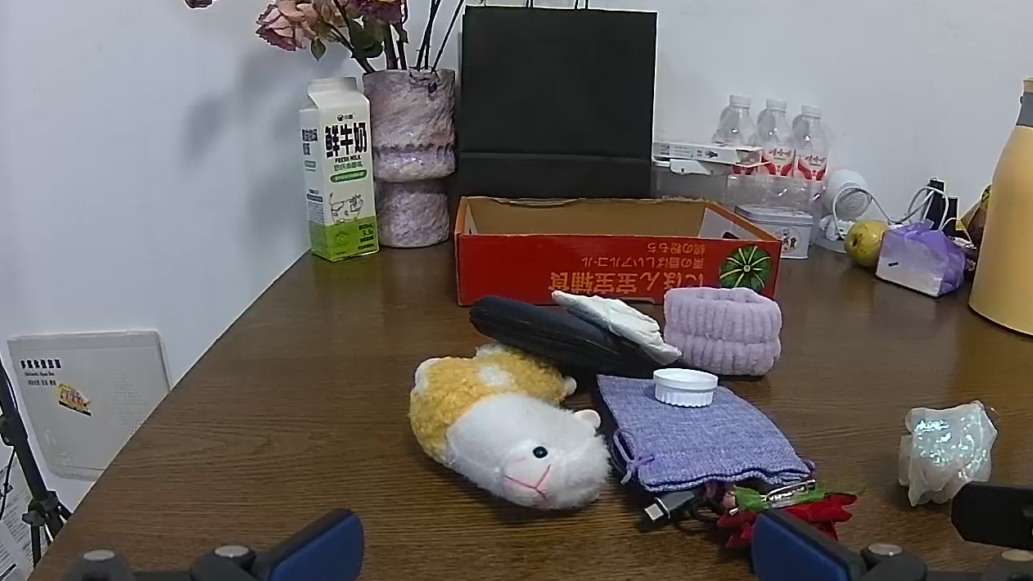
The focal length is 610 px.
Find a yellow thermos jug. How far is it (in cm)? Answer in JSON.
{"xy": [1032, 245], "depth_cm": 54.4}
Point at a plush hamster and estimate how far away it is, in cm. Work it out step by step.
Pixel: (486, 414)
Edge pixels: (415, 380), (607, 468)
Apparent size = √((607 − 415)² + (468 − 380)²) = 211 px
Physical size ≈ 11.2 cm
Depth = focal length × physical size ÷ apparent size = 610 × 11.2 ÷ 211 = 32.4 cm
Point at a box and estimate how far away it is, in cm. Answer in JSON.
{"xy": [518, 248], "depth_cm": 55.9}
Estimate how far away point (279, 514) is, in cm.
29.3
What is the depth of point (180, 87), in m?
0.756
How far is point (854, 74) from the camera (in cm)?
83.6
